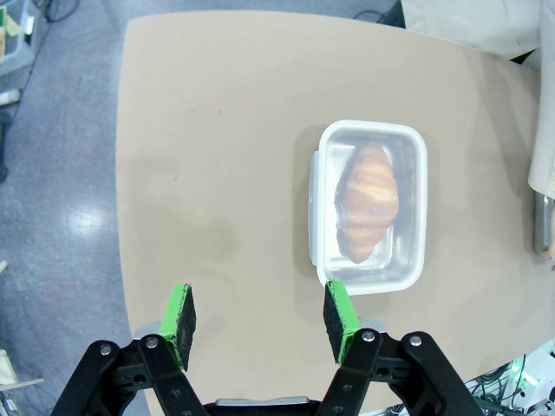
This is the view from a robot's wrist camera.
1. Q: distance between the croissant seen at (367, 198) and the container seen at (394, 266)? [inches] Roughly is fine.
Approx. 4in.
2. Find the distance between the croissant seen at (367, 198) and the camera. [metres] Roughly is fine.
Approx. 0.39m.
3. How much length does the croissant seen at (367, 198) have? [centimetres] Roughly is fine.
Approx. 14cm.
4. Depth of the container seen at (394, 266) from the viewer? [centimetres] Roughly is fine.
Approx. 40cm.
